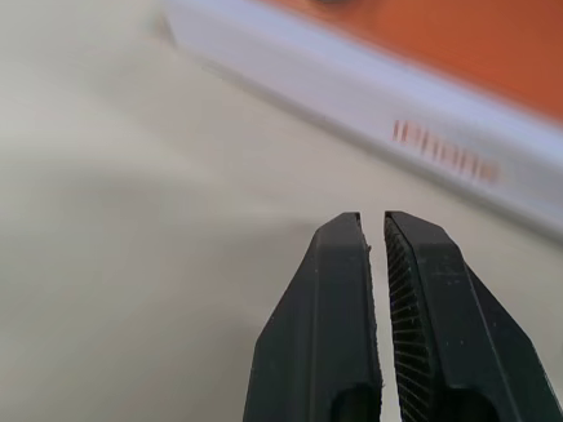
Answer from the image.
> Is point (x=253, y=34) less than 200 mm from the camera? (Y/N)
Y
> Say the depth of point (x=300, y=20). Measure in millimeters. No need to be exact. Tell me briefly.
About 116 mm.
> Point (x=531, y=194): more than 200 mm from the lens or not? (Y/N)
N
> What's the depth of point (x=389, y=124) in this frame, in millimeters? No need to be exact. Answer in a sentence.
The camera is 114 mm from point (x=389, y=124).
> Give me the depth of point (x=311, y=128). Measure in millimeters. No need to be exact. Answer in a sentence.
The camera is 129 mm from point (x=311, y=128).
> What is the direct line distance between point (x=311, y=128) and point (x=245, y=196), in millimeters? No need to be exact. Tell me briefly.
25 mm
